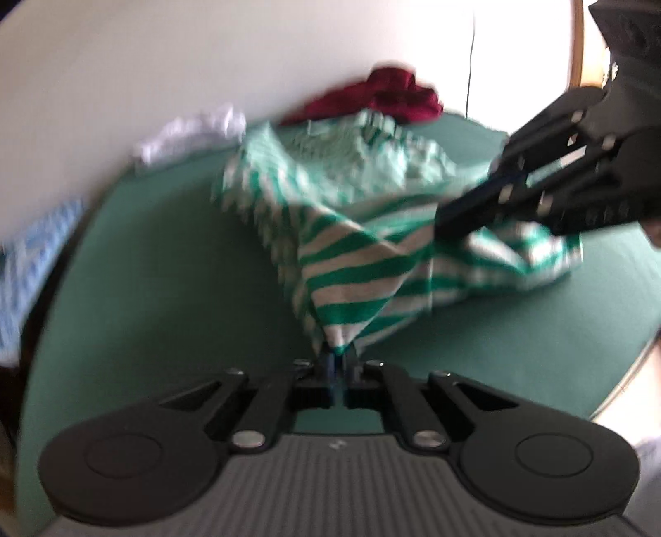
closer to camera: point (479, 281) or point (112, 286)?
Answer: point (479, 281)
Let me know whether point (325, 256) is farther from the camera than 30 centimetres. (yes/no)
Answer: no
Which is the far one, point (221, 238) or point (112, 375)?
Answer: point (221, 238)
Point (578, 194) or point (524, 353), farther from camera?
Answer: point (524, 353)
